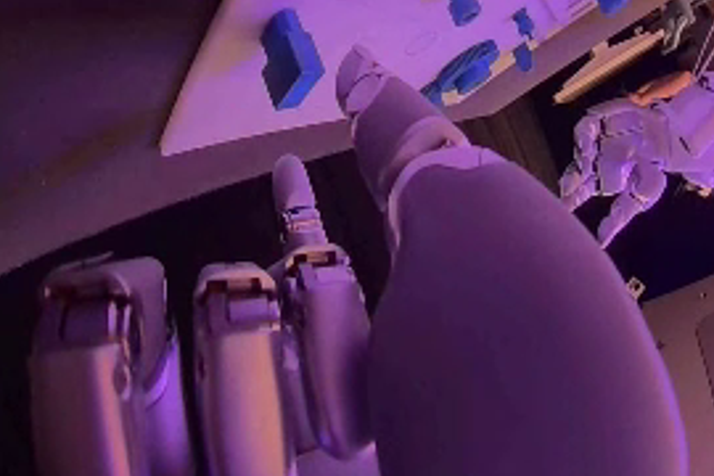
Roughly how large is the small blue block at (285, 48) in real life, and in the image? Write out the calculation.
True size ≈ 2.8 cm
Endpoints: (274, 16), (302, 98)
Size in pixels = √((302 − 274)² + (98 − 16)²) = 87 px
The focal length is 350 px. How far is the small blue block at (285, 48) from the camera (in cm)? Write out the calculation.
Distance from the camera = focal length × true size / size in pixels = 350 × 2.8 / 87 = 11.3 cm
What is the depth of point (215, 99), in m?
0.149
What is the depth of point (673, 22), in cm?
105.2
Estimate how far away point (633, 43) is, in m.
1.294
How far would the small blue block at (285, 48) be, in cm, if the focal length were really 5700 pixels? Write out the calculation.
Distance from the camera = focal length × true size / size in pixels = 5700 × 2.8 / 87 = 183.4 cm
